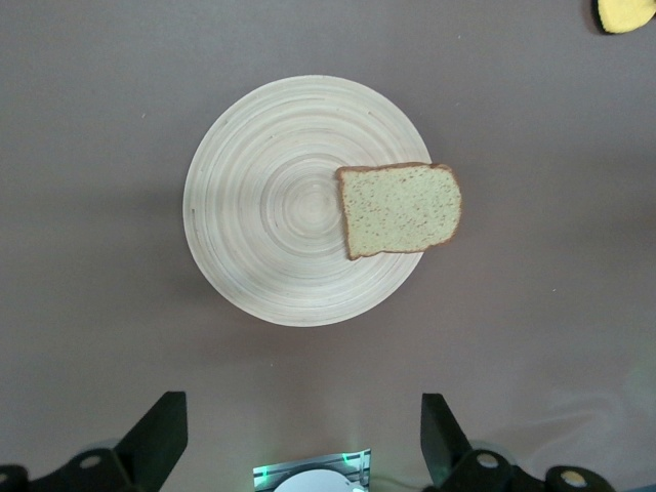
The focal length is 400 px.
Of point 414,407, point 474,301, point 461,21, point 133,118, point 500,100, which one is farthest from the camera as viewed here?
point 414,407

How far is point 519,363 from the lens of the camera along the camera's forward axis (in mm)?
674

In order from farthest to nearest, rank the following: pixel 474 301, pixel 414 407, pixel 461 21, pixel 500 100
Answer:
pixel 414 407 > pixel 474 301 > pixel 500 100 > pixel 461 21

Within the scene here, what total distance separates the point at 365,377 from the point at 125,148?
45.3 centimetres

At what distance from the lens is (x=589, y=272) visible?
0.64 m

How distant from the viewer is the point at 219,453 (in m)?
0.60

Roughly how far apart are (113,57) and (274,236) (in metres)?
0.25

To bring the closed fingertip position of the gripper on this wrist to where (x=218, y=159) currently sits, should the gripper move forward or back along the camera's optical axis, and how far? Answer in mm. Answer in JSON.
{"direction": "forward", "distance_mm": 265}

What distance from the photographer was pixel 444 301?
596mm

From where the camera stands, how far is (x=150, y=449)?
120 millimetres

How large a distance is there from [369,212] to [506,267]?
25.8cm

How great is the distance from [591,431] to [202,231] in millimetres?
835

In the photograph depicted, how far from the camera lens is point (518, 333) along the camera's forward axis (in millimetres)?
650

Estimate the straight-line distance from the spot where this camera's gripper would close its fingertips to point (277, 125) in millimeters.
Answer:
342

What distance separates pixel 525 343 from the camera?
66.1 centimetres

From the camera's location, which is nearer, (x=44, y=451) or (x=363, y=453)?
(x=44, y=451)

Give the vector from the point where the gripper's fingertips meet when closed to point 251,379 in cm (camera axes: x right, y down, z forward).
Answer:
(-10.4, 12.4, 40.6)

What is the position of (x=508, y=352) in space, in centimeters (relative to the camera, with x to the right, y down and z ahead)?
(29.6, 16.9, 65.9)

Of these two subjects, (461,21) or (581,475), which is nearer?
(581,475)

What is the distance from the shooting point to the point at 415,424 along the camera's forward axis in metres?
0.67

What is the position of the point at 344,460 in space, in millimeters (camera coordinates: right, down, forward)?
(23, 354, 664)

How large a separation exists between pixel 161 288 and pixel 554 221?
560 mm

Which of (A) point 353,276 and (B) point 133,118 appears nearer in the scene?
(B) point 133,118

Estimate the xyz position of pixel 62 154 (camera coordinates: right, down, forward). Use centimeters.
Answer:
(-28.7, -10.3, 41.9)

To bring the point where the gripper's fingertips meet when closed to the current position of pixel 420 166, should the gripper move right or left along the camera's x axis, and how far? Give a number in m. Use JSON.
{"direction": "right", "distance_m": 0.114}

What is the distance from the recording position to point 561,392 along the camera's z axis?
72.2 cm

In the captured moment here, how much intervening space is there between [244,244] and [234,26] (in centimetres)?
23.8
